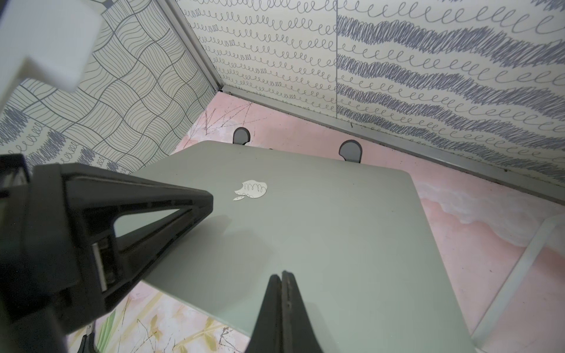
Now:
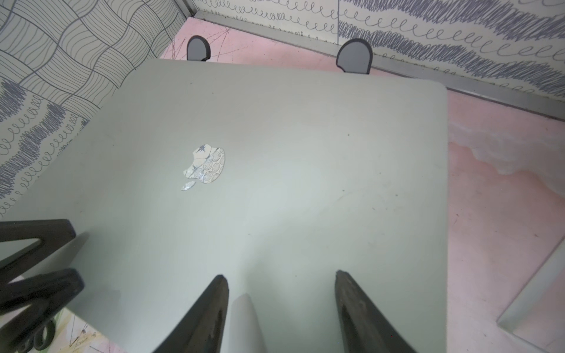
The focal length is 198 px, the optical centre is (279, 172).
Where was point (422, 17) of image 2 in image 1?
[396, 110]
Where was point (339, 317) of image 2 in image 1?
moved
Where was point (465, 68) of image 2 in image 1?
[431, 142]
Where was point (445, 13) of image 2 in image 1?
[411, 110]
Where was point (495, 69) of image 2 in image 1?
[451, 144]
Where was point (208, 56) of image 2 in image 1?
[248, 140]
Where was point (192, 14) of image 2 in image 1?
[220, 87]
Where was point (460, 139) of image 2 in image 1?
[431, 196]
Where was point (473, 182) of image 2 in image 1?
[443, 229]
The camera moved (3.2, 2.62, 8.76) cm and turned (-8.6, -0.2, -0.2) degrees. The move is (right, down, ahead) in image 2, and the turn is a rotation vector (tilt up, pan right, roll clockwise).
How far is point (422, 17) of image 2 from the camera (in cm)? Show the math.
Match in image 1: (396, 110)
Lens distortion: small, but non-square pixels can throw off triangulation
Depth by eye ≈ 24.9 cm
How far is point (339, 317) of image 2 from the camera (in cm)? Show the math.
Match in image 1: it moved, so can't triangulate
Depth by eye ≈ 9.1 cm
